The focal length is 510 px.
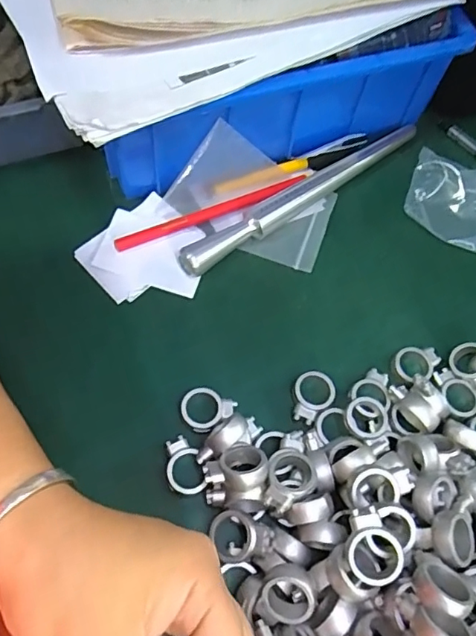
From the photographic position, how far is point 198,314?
351mm

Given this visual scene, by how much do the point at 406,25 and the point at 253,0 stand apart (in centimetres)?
10.7

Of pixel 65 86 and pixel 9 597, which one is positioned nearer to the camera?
pixel 9 597

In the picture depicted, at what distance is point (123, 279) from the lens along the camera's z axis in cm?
35.2

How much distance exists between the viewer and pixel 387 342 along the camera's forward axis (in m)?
0.355

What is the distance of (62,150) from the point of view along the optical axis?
15.93 inches

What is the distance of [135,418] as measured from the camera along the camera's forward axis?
0.310 meters

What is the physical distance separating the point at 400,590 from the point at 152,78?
31.6 centimetres

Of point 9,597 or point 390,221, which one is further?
point 390,221

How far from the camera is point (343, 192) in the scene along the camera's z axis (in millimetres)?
403

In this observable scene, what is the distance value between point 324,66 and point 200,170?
0.359ft

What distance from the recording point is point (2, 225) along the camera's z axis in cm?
37.8

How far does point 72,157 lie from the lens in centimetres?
40.4

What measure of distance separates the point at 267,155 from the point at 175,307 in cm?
14.4

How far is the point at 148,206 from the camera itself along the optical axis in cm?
37.6

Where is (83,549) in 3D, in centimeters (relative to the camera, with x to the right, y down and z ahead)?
(-5.6, 8.5, 18.6)

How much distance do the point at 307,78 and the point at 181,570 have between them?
0.303m

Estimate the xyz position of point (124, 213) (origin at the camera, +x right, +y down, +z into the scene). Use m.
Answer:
(-0.083, -0.077, 0.374)

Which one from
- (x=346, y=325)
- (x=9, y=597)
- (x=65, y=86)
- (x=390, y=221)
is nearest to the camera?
(x=9, y=597)

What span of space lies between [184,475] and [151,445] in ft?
0.088

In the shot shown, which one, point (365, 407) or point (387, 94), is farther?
point (387, 94)

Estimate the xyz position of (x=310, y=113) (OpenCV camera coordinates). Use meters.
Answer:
(0.053, -0.149, 0.373)

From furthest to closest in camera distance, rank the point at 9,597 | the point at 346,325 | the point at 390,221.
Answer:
1. the point at 390,221
2. the point at 346,325
3. the point at 9,597
